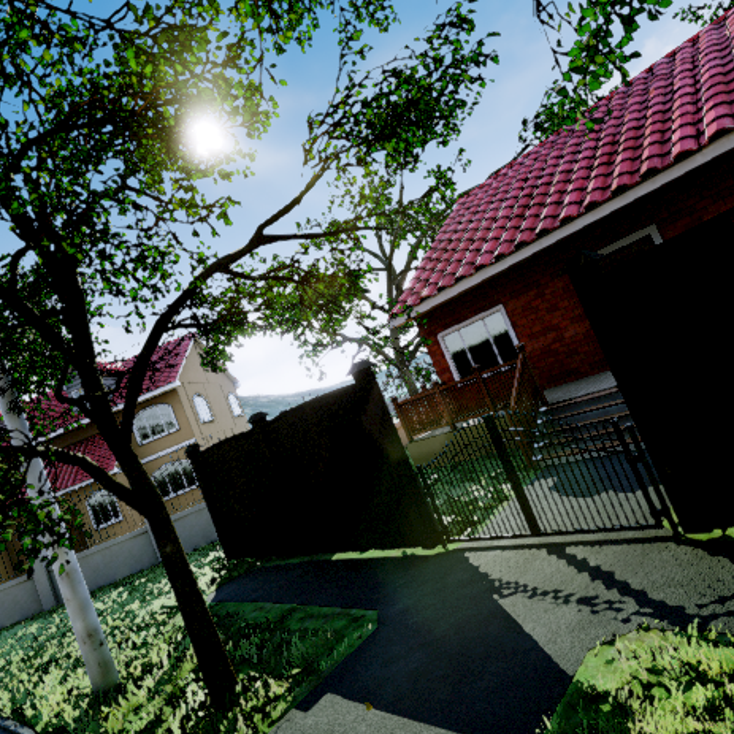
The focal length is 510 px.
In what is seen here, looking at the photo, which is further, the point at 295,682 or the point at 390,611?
the point at 390,611

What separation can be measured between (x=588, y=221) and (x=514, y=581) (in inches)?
264

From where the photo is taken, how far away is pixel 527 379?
354 inches

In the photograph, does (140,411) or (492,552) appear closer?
(492,552)

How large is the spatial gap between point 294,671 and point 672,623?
346 centimetres

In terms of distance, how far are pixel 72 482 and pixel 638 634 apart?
83.3 ft

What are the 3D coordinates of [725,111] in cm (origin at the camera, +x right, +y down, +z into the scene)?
(552, -394, 772)

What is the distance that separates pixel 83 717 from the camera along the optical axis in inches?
235

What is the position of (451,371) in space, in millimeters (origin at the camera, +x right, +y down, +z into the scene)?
(2109, 104, 12754)

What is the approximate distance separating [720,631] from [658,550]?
1.29 m

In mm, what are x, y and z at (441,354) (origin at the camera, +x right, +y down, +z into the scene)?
(1883, -336, 12827)

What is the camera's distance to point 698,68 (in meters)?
9.95

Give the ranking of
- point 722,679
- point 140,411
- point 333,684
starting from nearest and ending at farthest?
point 722,679
point 333,684
point 140,411

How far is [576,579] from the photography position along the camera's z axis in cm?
460

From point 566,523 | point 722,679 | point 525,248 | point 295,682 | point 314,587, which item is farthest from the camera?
point 525,248

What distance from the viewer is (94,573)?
49.8ft

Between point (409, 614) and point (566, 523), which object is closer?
point (409, 614)

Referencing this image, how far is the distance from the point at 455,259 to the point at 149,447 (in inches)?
783

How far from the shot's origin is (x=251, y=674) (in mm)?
5418

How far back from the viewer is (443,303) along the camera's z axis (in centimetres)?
1216

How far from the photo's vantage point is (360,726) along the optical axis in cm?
387

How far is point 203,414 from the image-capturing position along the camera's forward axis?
28.0 m

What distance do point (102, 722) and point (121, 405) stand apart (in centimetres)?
2125
